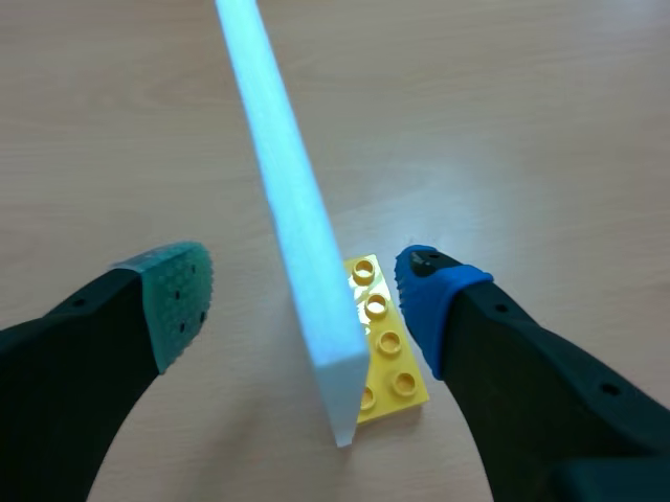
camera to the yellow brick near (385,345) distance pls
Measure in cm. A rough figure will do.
16
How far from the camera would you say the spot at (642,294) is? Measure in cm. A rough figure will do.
19
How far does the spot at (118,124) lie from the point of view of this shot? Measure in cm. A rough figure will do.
25
